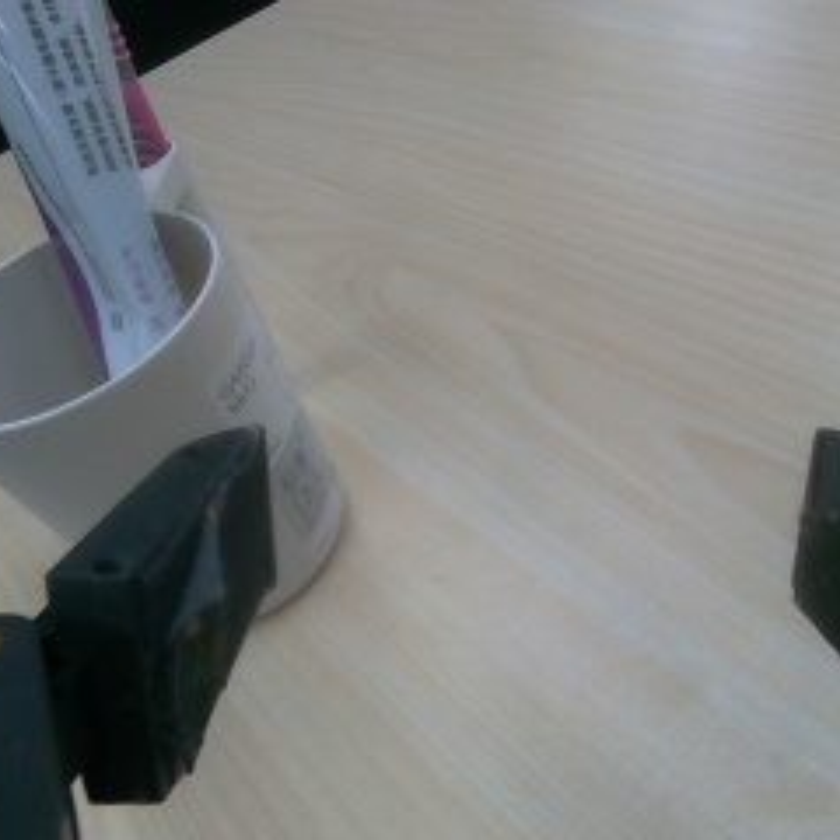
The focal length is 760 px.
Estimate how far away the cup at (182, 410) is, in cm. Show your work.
Real span ≈ 6.6 cm
Opposite edges: (21, 498), (277, 360)
Span in pixels = √((277 − 21)² + (498 − 360)²) = 291 px
Distance = focal length × real span / span in pixels = 760 × 6.6 / 291 = 17.2 cm
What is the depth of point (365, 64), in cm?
47.7
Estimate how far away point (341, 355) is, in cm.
29.5
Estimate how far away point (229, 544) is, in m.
0.085
